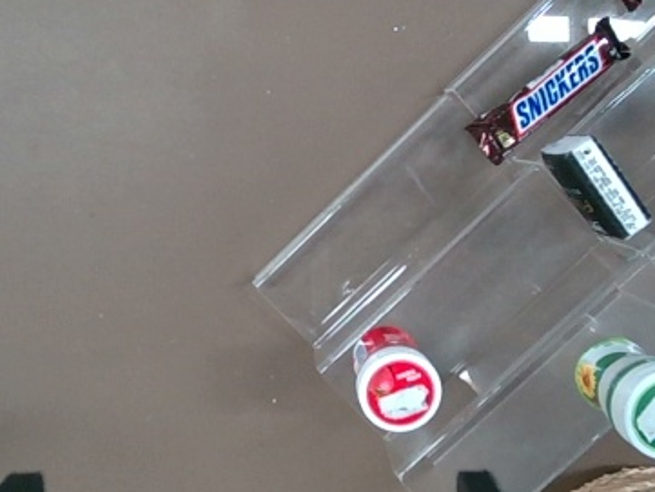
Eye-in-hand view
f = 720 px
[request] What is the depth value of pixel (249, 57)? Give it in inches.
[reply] Maybe 23.6 inches.
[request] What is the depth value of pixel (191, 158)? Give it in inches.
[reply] Maybe 23.9 inches.
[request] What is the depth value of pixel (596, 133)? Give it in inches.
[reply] Maybe 23.9 inches.
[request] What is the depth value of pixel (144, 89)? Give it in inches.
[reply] Maybe 23.6 inches.
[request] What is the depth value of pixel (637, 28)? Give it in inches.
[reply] Maybe 23.1 inches.
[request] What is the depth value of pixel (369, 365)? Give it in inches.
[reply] Maybe 17.2 inches.
